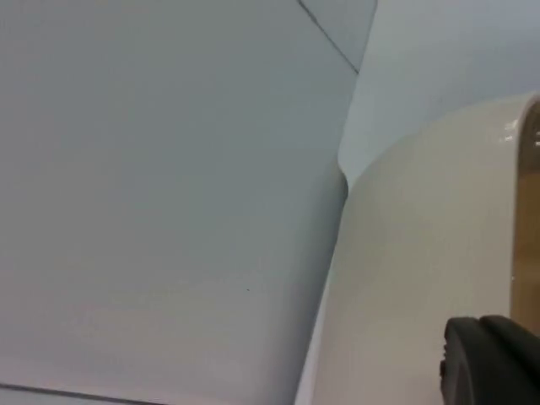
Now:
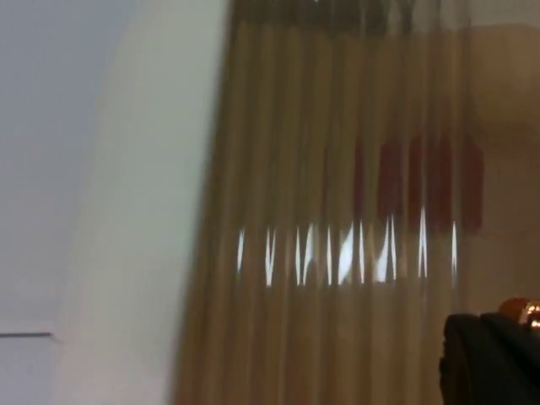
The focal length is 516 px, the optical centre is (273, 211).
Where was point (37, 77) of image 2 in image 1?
[230, 192]
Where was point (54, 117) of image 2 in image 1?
[237, 225]
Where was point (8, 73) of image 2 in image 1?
[212, 189]
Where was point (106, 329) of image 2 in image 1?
out of view
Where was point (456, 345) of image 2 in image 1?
on the gripper
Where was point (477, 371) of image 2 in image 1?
on the gripper
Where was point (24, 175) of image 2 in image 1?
[210, 274]
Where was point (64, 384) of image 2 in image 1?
out of view
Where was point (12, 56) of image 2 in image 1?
[216, 175]
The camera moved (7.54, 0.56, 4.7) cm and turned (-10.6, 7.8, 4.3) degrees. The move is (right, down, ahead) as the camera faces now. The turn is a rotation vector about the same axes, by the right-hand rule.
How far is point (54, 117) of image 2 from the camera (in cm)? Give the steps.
Match in image 1: (237, 225)
Lens distortion: small
Without the rotation = (237, 225) rotated by (10.6, -7.8, -4.3) degrees = (162, 134)
Shift in x = 162 − 54 = 108 px
Pixels from centre = 162 − 273 = -111 px
Depth = (focal length × move right − pixels from centre × move ahead) ÷ shift = (516 × 7.54 − (-111) × 4.7) ÷ 108 = (3890.64 − (-521.7)) ÷ 108 = 4412.34 ÷ 108 = 40.9 cm
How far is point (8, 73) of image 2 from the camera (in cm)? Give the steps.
Match in image 1: (212, 189)
Lens distortion: small
Without the rotation = (212, 189) rotated by (10.6, -7.8, -4.3) degrees = (131, 97)
Shift in x = 131 − 8 = 123 px
Pixels from centre = 131 − 273 = -142 px
Depth = (focal length × move right − pixels from centre × move ahead) ÷ shift = (516 × 7.54 − (-142) × 4.7) ÷ 123 = (3890.64 − (-667.4)) ÷ 123 = 4558.04 ÷ 123 = 37.1 cm
